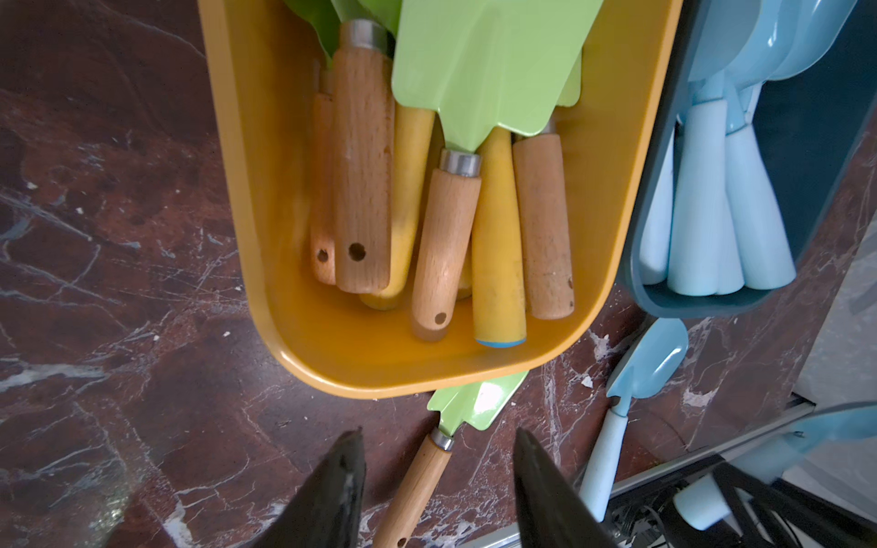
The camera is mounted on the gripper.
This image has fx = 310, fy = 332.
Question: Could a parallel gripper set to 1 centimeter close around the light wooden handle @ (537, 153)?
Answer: No.

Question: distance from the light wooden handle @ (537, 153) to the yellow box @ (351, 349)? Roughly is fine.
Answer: Approximately 12 centimeters.

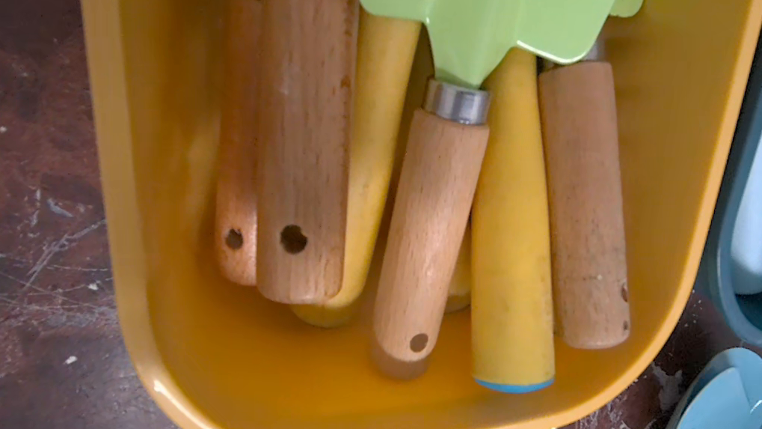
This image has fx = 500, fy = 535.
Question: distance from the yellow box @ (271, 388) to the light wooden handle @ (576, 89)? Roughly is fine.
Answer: Approximately 12 centimeters.

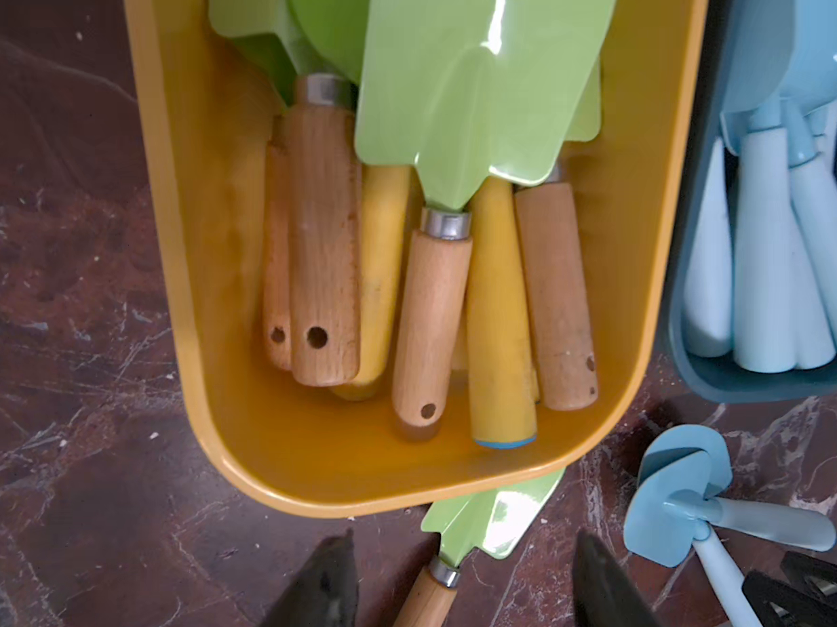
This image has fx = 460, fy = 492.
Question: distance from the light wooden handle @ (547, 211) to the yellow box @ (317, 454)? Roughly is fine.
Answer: Approximately 12 centimeters.

